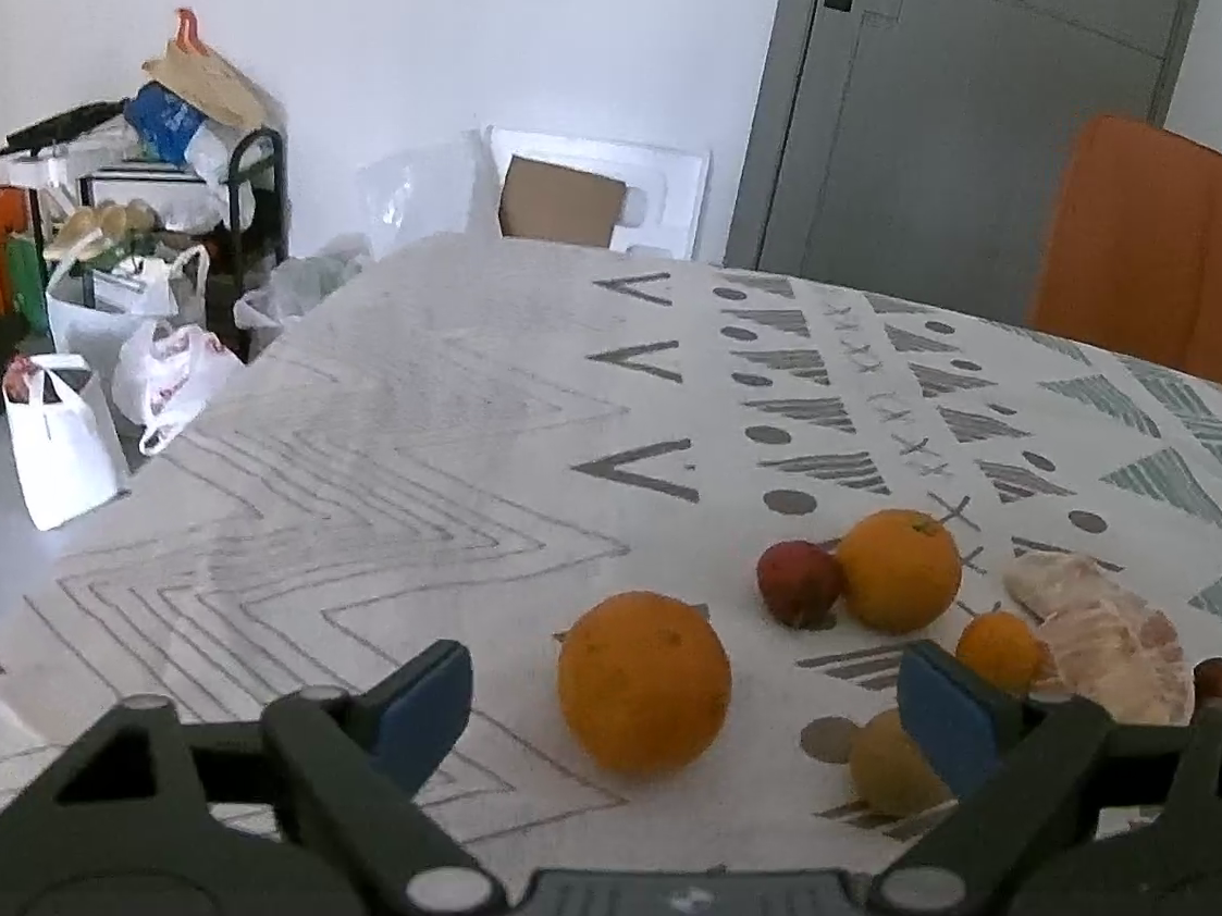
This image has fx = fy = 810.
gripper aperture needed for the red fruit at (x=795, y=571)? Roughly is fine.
1 inch
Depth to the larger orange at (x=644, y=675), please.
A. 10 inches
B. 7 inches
B
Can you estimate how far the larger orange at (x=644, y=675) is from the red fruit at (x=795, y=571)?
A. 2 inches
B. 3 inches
B
